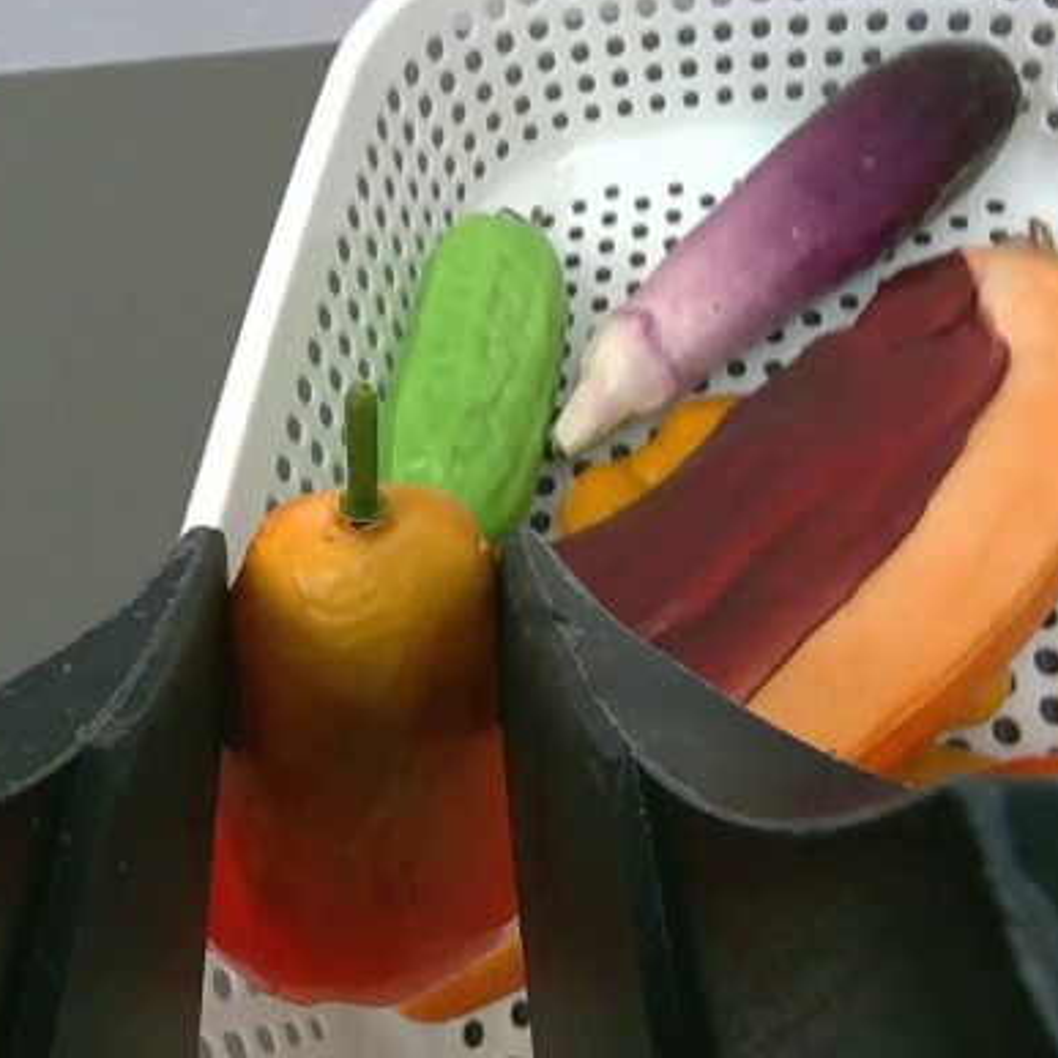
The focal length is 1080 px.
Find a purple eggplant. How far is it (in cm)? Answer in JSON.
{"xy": [919, 127], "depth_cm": 29.7}
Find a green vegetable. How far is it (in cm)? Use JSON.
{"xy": [482, 354], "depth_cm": 29.2}
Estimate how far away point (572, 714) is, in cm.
8.6
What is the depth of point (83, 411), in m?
0.386
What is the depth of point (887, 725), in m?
0.210
